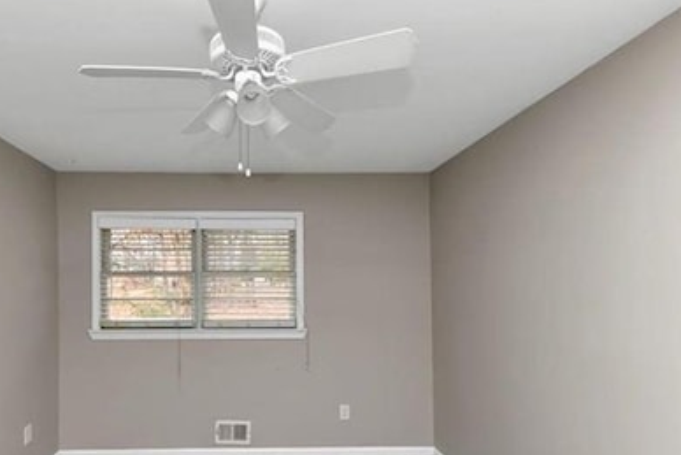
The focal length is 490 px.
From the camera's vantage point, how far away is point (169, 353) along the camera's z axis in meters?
3.91

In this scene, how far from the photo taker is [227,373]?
3.98 m

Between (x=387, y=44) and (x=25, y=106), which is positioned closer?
(x=387, y=44)

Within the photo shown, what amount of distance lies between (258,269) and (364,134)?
1559mm

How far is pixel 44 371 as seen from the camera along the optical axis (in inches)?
136

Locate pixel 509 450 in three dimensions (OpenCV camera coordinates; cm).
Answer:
(100, 135, 303)

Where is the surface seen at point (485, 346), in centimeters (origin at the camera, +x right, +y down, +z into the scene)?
(94, 81, 342)

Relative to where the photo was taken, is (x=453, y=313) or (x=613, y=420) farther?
(x=453, y=313)

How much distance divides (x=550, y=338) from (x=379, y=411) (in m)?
1.88

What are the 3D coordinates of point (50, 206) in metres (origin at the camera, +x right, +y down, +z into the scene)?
(-2.35, -0.18, 3.73)

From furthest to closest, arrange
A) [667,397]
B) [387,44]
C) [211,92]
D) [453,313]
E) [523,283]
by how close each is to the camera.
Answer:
1. [453,313]
2. [523,283]
3. [211,92]
4. [667,397]
5. [387,44]

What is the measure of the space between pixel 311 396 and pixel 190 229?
69.0 inches

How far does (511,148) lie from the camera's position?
3.19 m

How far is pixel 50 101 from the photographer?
245 cm

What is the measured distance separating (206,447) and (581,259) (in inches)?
121

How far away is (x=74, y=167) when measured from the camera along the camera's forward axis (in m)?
3.78

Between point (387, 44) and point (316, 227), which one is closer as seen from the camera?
point (387, 44)

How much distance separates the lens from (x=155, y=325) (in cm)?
394

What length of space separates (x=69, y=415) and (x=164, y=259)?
1.52 meters

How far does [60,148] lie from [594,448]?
3.58 meters

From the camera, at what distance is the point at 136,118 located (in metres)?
2.75

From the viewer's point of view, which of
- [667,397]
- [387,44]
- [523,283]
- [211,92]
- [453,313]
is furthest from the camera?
[453,313]

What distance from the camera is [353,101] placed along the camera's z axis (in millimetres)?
2688
